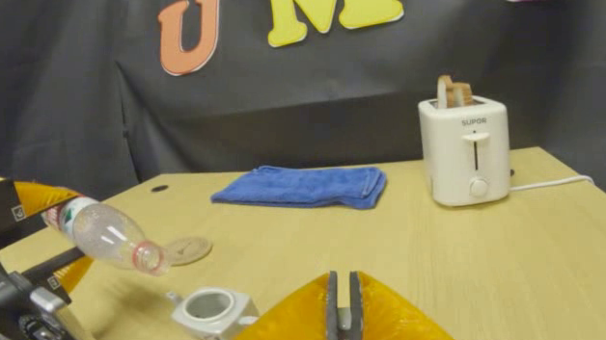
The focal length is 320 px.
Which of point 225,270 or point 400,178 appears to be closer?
point 225,270

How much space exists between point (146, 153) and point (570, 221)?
1470 mm

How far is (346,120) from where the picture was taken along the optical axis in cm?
78.7

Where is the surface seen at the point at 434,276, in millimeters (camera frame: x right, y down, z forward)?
(140, 133, 306)

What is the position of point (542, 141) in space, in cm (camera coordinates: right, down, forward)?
(56.3, -7.6, 59.4)

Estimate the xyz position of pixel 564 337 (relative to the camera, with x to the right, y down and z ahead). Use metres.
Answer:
(0.204, 0.160, 0.153)

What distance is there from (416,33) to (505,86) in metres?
0.24

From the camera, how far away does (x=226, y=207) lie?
658 mm

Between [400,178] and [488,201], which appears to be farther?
[400,178]

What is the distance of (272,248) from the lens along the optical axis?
44.6cm

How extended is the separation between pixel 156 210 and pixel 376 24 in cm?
72.5

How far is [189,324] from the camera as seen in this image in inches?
8.37

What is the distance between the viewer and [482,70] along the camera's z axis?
588mm

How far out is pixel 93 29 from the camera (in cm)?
113.2

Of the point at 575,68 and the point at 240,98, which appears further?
the point at 240,98

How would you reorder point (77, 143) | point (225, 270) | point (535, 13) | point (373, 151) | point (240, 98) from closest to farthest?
point (225, 270), point (535, 13), point (373, 151), point (240, 98), point (77, 143)

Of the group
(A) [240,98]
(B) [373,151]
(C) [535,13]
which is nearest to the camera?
(C) [535,13]

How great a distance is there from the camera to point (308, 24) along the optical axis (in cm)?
75.4

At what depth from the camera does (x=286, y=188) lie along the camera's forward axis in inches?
25.73

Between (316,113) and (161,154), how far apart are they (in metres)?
0.76

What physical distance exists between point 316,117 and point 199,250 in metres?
0.51

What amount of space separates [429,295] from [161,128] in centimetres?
119.1

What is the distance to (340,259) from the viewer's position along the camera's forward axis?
38.9cm
